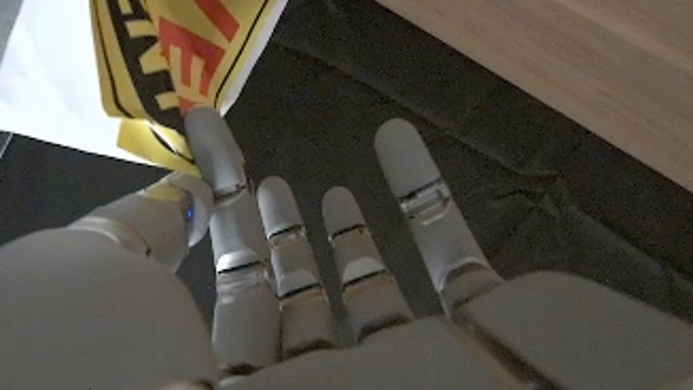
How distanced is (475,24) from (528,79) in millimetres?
81

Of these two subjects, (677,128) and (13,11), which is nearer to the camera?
(677,128)

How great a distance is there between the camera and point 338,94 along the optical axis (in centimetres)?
64.2

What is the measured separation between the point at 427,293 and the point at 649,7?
12.00 inches

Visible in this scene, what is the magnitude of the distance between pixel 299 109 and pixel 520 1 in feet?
0.917

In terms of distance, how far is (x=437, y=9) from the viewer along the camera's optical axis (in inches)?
22.24

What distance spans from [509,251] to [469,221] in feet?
0.163

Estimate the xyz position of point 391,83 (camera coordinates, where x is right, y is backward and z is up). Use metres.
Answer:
(0.048, -0.629, 0.126)

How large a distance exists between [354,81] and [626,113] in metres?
0.282

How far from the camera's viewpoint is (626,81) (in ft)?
1.549

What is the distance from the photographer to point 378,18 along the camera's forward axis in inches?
25.59

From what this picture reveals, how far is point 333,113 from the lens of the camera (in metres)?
0.637

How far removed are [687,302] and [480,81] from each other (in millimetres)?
285

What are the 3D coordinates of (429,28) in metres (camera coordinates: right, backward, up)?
(0.090, -0.615, 0.179)

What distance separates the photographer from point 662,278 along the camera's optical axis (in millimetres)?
537

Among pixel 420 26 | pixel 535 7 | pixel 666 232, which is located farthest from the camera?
pixel 420 26

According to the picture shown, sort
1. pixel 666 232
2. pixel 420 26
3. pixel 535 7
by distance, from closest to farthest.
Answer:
pixel 535 7, pixel 666 232, pixel 420 26

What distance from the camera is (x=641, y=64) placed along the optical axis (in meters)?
0.446

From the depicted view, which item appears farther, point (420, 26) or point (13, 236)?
point (13, 236)

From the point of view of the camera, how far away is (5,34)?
2.473 feet

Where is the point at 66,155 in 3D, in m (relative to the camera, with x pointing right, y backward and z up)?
(-0.475, -0.730, 0.064)

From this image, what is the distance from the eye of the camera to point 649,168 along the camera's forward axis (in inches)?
22.20

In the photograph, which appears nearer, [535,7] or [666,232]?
[535,7]
